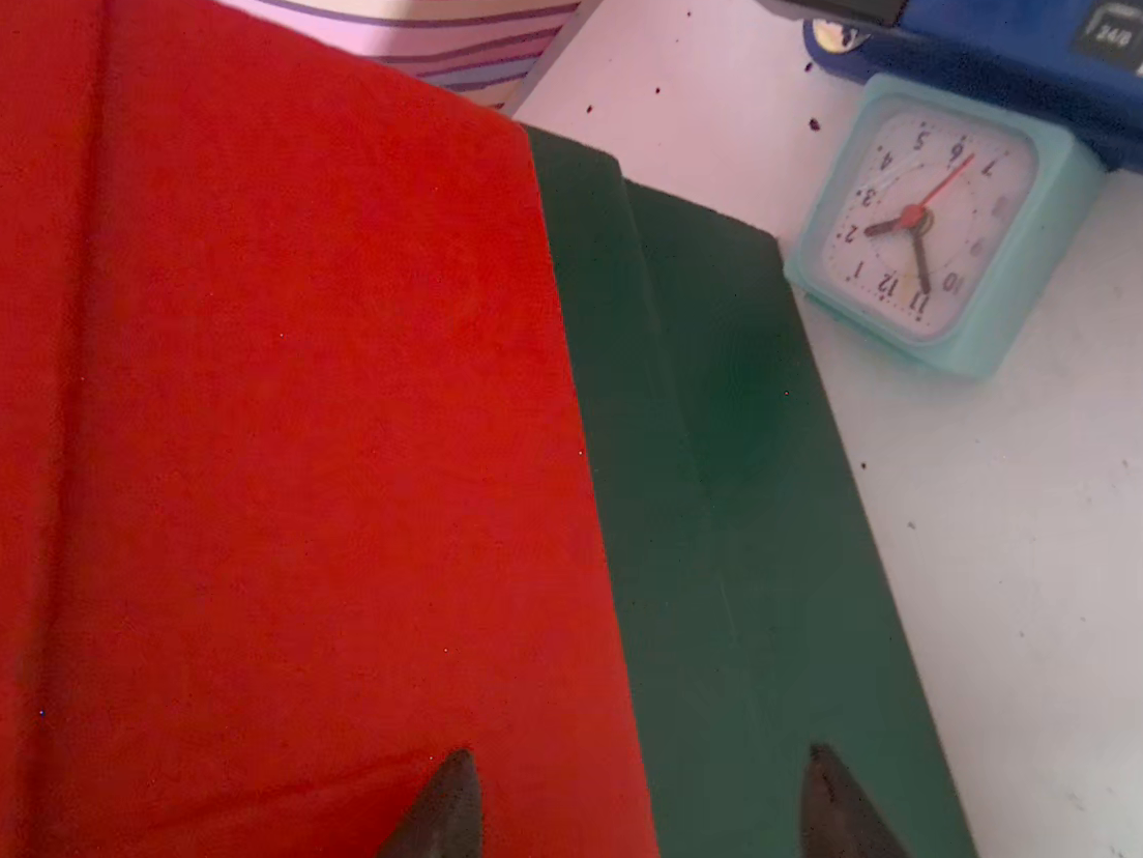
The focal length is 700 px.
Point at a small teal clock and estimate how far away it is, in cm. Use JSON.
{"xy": [963, 186], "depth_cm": 17.8}
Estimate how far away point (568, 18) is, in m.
0.394
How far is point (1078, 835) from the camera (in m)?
0.171
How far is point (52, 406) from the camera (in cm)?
8.6
